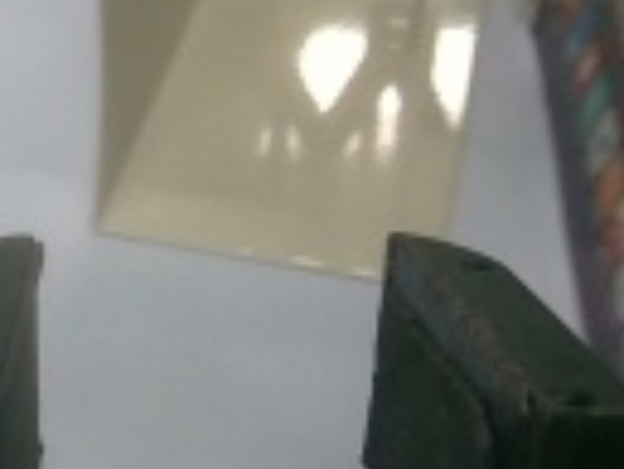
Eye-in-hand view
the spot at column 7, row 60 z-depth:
30.9cm.
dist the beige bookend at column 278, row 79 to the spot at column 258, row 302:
8.1cm.
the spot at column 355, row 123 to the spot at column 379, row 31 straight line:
4.2cm.
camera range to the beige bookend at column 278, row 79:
30.4cm.
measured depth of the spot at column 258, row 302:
24.9cm.
